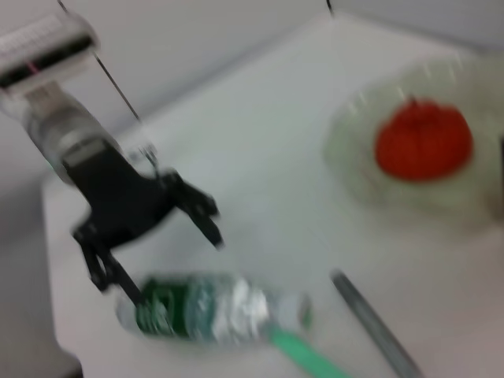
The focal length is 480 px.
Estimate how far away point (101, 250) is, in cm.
37.0
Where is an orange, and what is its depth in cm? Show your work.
Position in the image: (424, 139)
Edge pixels: (420, 181), (428, 100)
Size in the image = sqrt((428 - 420)^2 + (181 - 100)^2) = 81 px
Physical size: about 7.6 cm
Depth = focal length * physical size / size in the image = 480 * 7.6 / 81 = 45.0 cm
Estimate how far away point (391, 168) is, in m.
0.465
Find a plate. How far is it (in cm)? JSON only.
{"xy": [354, 150], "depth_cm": 49.6}
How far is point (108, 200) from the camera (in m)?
0.383
